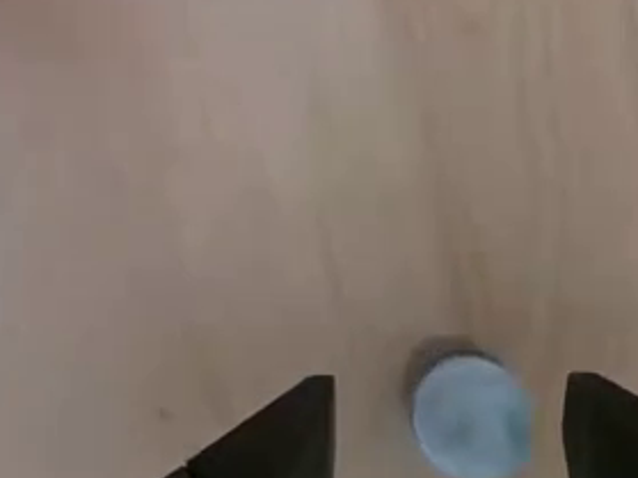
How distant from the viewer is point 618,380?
0.138m

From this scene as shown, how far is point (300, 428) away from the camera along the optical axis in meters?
0.083

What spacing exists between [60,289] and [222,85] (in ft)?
0.166

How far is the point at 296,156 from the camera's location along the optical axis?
145 millimetres

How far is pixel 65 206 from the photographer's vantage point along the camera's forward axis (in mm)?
149

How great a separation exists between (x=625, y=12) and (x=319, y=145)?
0.065 metres

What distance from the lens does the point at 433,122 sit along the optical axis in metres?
0.143

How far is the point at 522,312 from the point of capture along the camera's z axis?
0.140 metres

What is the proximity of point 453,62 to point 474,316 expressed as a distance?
49 mm

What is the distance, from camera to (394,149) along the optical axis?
0.144 meters

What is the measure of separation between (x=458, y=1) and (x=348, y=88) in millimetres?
27

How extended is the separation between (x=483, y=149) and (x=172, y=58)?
6.3 cm

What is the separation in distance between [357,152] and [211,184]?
29mm

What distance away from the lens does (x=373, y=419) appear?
0.466 feet

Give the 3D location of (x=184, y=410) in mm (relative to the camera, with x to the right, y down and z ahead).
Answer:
(-26, 33, 145)

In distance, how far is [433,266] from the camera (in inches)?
5.59

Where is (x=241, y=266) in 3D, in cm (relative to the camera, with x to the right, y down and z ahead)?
(-1.5, 0.5, 14.6)

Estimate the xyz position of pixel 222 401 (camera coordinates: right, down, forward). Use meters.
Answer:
(-0.018, 0.032, 0.145)
